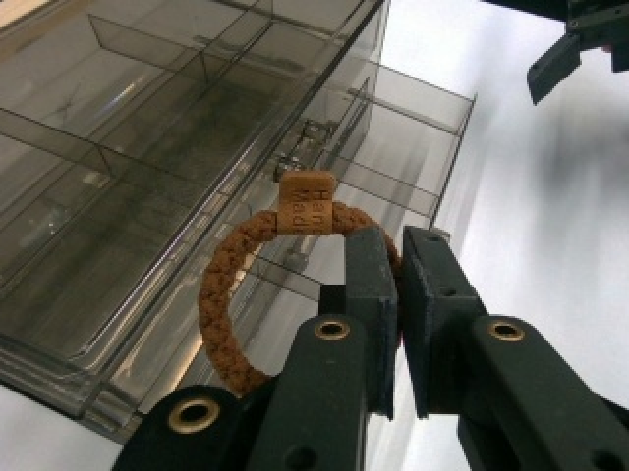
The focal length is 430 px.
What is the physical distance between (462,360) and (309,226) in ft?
0.148

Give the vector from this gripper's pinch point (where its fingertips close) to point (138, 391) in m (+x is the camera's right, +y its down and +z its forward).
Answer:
(-0.071, 0.038, 0.016)

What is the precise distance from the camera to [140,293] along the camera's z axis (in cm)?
11.9

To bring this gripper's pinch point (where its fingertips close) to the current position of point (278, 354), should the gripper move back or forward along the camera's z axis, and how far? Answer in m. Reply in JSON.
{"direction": "forward", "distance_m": 0.107}

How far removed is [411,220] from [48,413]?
0.701 feet

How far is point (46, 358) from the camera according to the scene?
0.110 m

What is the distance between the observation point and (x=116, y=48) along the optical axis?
229mm

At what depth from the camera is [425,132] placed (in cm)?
31.6

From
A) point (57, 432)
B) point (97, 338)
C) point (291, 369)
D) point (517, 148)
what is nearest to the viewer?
point (291, 369)

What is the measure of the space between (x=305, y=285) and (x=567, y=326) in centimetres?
15.1

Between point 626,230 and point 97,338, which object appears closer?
point 97,338

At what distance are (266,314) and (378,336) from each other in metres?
0.158

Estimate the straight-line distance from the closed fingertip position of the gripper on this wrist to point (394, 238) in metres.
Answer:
0.153

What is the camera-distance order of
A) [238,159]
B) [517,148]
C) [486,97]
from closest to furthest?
[238,159]
[517,148]
[486,97]

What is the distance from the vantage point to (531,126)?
1.064 feet

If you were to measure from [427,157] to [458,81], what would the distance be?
9.8 centimetres

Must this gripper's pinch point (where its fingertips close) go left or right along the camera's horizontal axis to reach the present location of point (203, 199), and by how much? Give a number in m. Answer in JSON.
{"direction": "left", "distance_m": 0.055}

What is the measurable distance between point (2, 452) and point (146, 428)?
0.186 meters

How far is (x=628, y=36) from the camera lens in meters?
0.236

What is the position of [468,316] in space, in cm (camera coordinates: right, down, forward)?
(2.8, 1.5, 7.6)

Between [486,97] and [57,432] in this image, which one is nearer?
[57,432]

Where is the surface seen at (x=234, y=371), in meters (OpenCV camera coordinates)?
(-0.016, 0.029, 0.091)

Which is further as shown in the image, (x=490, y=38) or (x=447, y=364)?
(x=490, y=38)

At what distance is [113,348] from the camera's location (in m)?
0.112

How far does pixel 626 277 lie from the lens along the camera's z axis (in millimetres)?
250

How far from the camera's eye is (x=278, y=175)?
0.554ft

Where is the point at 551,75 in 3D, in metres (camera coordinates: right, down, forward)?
(0.144, -0.098, 0.247)
